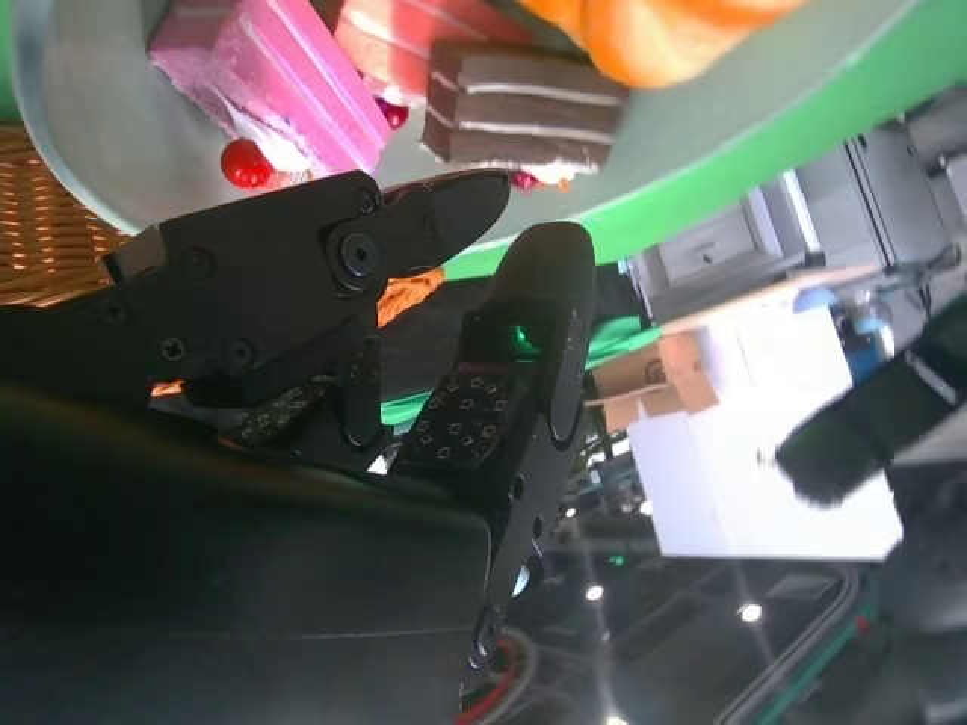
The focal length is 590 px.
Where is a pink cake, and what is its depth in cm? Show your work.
Pixel: (257, 82)
Opposite edges: (226, 131), (329, 33)
Apparent span = √((329 - 226)² + (131 - 33)²) = 142 px
Physical span ≈ 3.9 cm
Depth = focal length · physical span / apparent span = 590 · 3.9 / 142 = 16.2 cm
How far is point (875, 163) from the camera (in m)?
2.29
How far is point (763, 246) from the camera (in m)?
2.10
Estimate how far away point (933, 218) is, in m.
2.43
